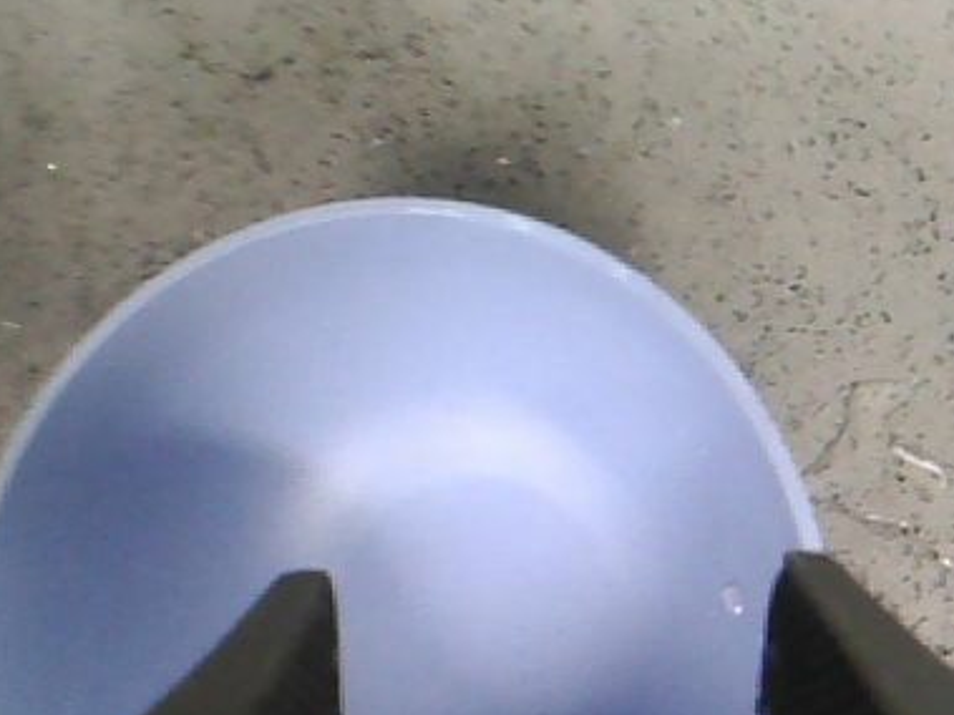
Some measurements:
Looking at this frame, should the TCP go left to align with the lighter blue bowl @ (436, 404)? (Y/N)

Y

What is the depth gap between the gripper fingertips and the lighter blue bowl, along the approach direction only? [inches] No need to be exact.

roughly 6 inches

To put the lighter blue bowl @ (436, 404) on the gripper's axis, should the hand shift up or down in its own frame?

down

